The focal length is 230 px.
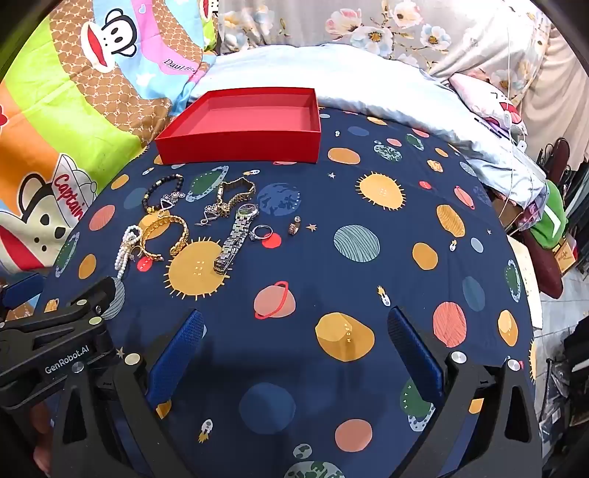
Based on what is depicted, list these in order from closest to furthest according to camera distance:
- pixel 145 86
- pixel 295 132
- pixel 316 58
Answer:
pixel 295 132 < pixel 145 86 < pixel 316 58

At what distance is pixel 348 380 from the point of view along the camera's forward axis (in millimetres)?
154

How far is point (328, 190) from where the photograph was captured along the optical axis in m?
0.275

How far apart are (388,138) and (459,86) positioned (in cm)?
93.7

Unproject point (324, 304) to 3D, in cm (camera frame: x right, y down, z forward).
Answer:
(2.5, 4.9, 19.3)

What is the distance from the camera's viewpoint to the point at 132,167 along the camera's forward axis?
30.6cm

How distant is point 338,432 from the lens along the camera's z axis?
12.9 centimetres

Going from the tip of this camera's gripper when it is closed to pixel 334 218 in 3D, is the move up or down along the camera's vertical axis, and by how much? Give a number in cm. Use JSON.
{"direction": "up", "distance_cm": 6.9}

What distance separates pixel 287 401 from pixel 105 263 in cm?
24.5

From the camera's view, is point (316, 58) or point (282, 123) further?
point (316, 58)

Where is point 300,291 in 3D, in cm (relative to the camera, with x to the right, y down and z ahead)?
(0.5, 3.9, 19.8)

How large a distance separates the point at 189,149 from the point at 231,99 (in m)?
0.237

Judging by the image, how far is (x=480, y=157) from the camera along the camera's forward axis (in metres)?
0.429

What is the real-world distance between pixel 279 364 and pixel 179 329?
0.099m

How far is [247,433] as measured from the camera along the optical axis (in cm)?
12.6

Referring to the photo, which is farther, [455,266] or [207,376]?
[455,266]

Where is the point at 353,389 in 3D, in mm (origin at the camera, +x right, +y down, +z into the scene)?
(46, 112, 150)

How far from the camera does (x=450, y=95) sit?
718mm

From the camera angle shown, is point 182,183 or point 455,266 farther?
point 182,183

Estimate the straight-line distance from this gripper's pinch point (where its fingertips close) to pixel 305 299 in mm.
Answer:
66

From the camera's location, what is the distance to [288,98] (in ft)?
1.389

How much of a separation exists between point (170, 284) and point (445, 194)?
0.388 meters

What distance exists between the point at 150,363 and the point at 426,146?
20.76 inches

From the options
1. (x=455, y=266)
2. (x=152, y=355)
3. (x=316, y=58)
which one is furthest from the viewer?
(x=316, y=58)

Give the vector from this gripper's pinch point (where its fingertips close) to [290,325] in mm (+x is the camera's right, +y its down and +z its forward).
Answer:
(-6, 28, 51)

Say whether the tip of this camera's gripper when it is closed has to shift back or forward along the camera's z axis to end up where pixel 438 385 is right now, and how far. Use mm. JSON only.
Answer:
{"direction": "back", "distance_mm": 72}

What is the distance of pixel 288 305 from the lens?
0.191 meters
